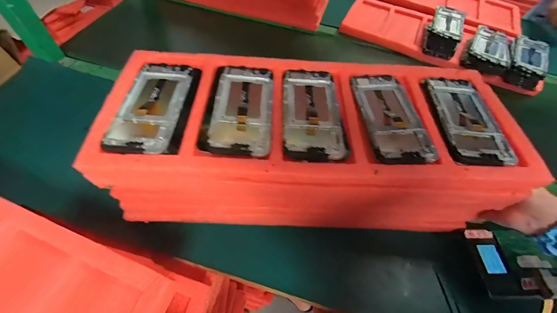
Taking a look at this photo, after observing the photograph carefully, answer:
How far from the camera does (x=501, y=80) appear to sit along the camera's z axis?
66.0cm

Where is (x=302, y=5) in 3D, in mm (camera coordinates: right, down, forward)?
(65, -411, 709)

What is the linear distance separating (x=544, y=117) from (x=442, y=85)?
20.64 inches

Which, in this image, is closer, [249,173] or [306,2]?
[249,173]

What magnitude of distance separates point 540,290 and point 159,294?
505mm

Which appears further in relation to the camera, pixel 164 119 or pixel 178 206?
pixel 178 206

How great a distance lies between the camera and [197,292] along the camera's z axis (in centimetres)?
36.7

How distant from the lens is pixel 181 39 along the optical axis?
899 millimetres

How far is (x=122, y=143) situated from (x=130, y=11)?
760 millimetres

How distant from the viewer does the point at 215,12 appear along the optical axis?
810 mm

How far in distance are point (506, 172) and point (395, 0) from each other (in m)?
0.74

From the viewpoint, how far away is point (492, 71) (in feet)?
2.14

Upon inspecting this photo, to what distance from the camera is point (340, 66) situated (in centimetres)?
40.2

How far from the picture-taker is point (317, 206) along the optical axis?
37.0 cm

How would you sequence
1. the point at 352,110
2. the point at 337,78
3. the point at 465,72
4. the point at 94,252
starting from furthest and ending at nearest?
1. the point at 465,72
2. the point at 337,78
3. the point at 352,110
4. the point at 94,252

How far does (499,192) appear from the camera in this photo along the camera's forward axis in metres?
0.31

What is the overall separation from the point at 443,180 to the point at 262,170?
0.677ft

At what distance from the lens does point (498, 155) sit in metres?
0.32

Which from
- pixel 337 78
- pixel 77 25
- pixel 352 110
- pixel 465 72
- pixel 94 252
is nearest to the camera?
pixel 94 252

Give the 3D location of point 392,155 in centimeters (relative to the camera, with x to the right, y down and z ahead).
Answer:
(13.5, -0.1, 30.8)

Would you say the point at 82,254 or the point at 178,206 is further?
the point at 178,206

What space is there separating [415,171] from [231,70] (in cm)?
28.3

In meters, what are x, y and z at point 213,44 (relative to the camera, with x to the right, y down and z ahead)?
(-0.223, -0.383, 0.890)
